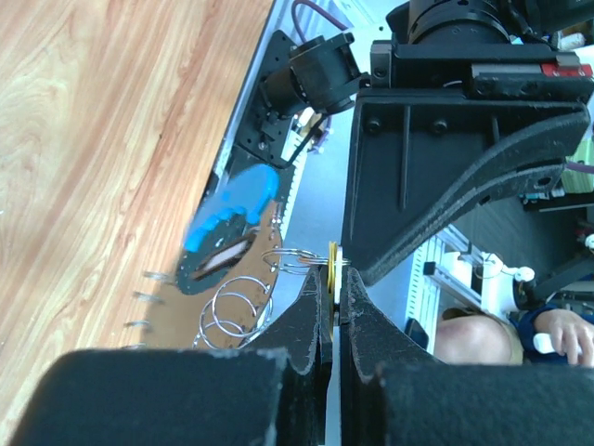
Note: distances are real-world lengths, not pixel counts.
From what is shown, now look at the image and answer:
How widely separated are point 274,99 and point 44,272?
0.330 m

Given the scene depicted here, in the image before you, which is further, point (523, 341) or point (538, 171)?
point (523, 341)

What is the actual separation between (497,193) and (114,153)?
1.220 ft

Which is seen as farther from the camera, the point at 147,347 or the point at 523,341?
the point at 523,341

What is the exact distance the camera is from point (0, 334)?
1.144 feet

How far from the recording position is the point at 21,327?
35.9 cm

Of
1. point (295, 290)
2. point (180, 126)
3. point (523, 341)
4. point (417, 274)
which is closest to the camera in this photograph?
point (180, 126)

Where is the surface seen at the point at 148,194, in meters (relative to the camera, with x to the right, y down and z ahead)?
(-0.156, -0.030, 0.445)

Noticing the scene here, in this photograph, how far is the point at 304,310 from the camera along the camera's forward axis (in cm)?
9.8

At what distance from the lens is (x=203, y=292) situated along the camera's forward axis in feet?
1.558

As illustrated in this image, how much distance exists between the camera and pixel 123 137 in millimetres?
433

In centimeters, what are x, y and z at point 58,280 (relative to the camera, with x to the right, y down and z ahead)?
(-21.2, 5.1, 37.9)

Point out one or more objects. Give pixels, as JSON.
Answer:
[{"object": "yellow tag", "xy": [331, 265]}]

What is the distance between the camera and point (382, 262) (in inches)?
6.22

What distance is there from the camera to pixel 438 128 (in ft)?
0.581

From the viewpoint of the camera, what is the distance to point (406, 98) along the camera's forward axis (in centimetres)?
17.4

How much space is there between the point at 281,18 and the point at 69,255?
1.447ft

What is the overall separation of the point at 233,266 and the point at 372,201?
35.9 centimetres
